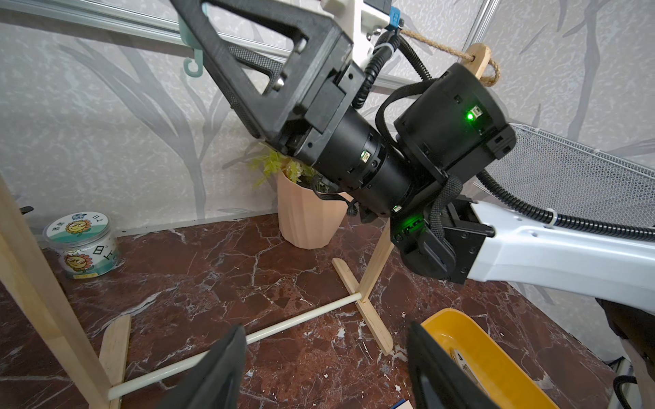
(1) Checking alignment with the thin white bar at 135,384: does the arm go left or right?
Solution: left
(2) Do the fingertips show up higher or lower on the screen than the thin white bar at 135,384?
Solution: higher
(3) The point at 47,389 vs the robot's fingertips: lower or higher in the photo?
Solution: lower
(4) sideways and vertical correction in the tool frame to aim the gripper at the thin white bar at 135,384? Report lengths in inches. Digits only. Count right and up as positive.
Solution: (-10.0, -9.8)
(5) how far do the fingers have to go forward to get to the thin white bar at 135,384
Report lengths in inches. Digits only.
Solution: 4.2
